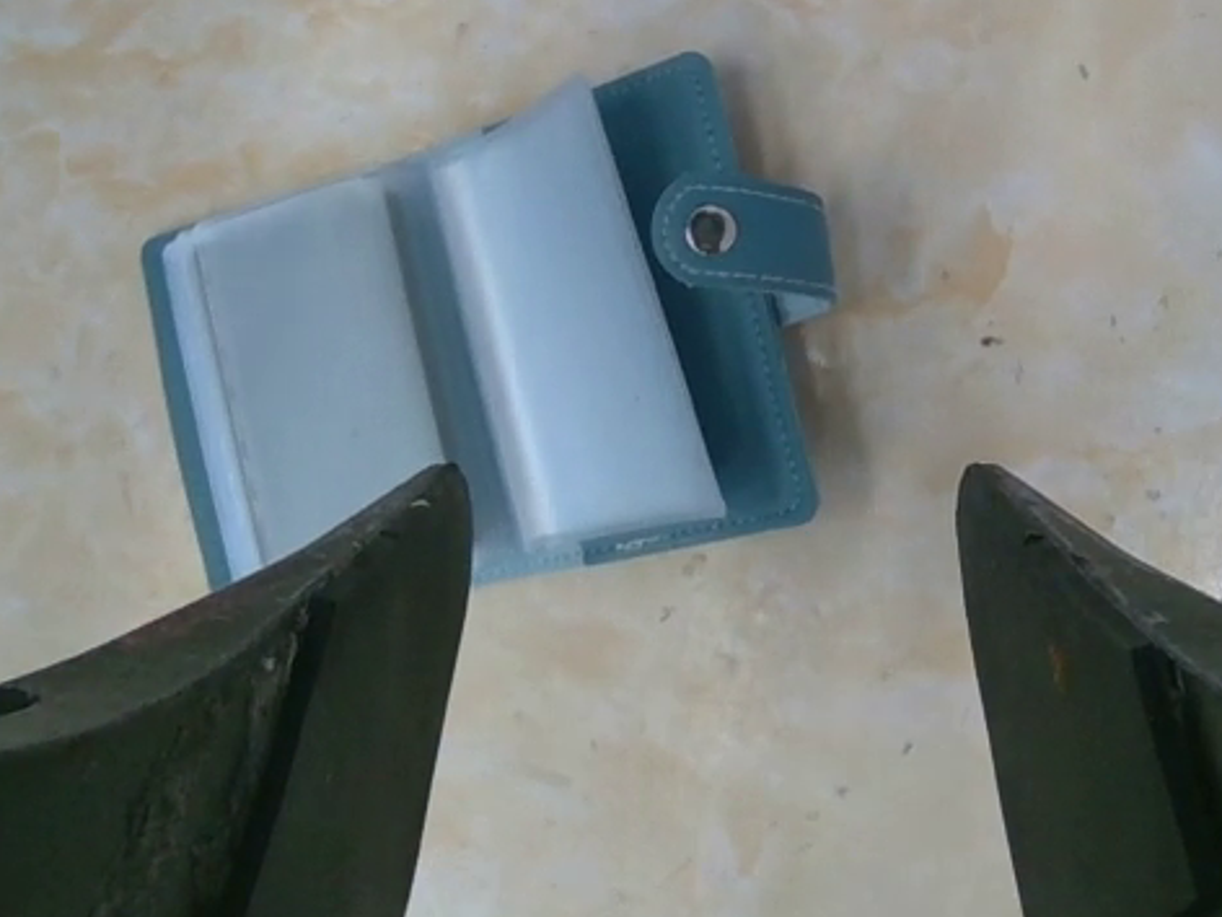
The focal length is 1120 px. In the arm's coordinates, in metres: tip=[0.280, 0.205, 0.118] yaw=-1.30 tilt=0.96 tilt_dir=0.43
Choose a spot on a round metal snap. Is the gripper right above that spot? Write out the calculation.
Round metal snap: pixel (708, 234)
Where the gripper would land: (813, 460)
Gap right in the picture ~ -0.016 m
Gap up in the picture ~ 0.044 m
Picture right, in the arm's axes = (cos(yaw), sin(yaw)) = (cos(-1.30), sin(-1.30)) = (0.267, -0.964)
Picture up, in the arm's axes = (-sin(yaw), cos(yaw)) = (0.964, 0.267)
Move = gap right * picture right + gap up * picture up = -0.016 * (0.267, -0.964) + 0.044 * (0.964, 0.267) = (0.038, 0.027) m
New position = tip + move = (0.280, 0.205) + (0.038, 0.027) = (0.318, 0.232) m
Distance to move = sqrt(0.038**2 + 0.027**2) = 0.047 m
Lined up (within 0.02 m)? 0.047 >= 0.02, so no
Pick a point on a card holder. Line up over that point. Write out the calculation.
Card holder: pixel (503, 309)
Where the gripper would land: (813, 460)
Gap right in the picture ~ -0.070 m
Gap up in the picture ~ 0.033 m
Picture right, in the arm's axes = (cos(yaw), sin(yaw)) = (cos(-1.30), sin(-1.30)) = (0.267, -0.964)
Picture up, in the arm's axes = (-sin(yaw), cos(yaw)) = (0.964, 0.267)
Move = gap right * picture right + gap up * picture up = -0.070 * (0.267, -0.964) + 0.033 * (0.964, 0.267) = (0.013, 0.076) m
New position = tip + move = (0.280, 0.205) + (0.013, 0.076) = (0.293, 0.281) m
Distance to move = sqrt(0.013**2 + 0.076**2) = 0.077 m
Already lined up (within 0.02 m)? 0.077 >= 0.02, so no
